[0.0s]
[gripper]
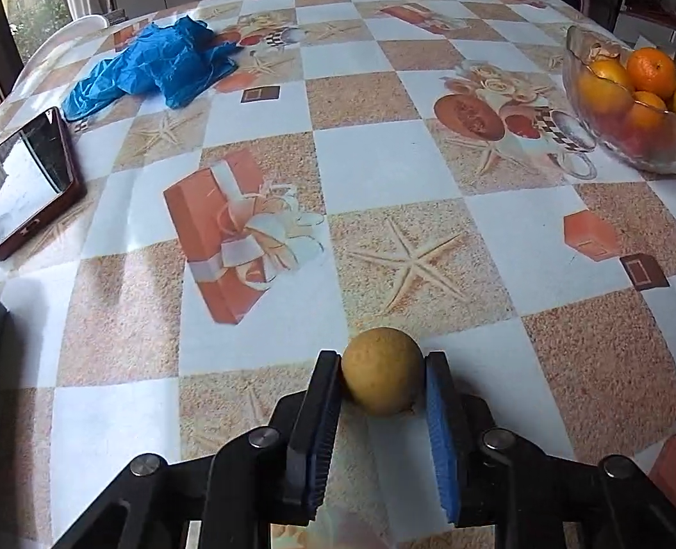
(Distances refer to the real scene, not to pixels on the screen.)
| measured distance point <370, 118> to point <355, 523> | 201 millimeters. |
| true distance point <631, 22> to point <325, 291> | 2518 millimeters. |
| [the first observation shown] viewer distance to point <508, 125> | 210 millimeters. |
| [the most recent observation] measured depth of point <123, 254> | 169 millimeters. |
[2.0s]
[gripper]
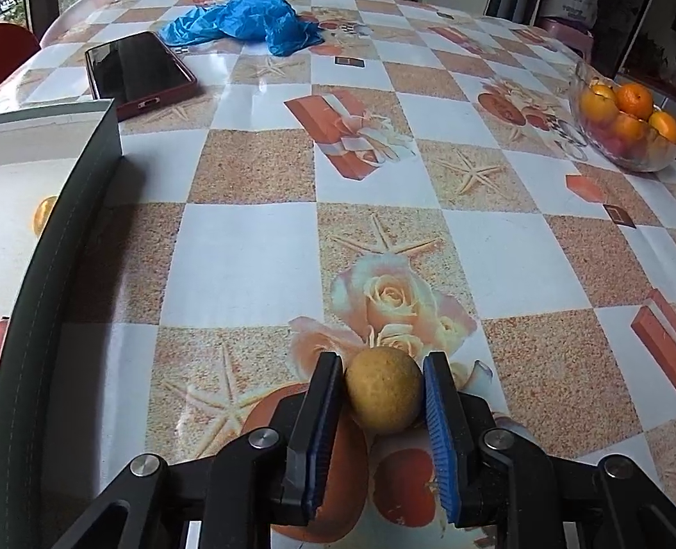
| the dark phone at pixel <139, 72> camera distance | 247 millimeters. |
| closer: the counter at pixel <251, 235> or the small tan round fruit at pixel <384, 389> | The small tan round fruit. |
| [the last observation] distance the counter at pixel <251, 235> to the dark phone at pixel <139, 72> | 196 millimeters. |
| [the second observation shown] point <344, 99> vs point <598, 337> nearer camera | Point <598, 337>. |
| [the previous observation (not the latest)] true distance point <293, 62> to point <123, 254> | 192 millimeters. |
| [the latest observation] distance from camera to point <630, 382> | 138 millimeters. |
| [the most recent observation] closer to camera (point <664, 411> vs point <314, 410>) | Point <314, 410>. |
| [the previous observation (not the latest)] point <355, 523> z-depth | 102 millimeters. |
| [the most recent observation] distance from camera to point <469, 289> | 164 millimeters. |
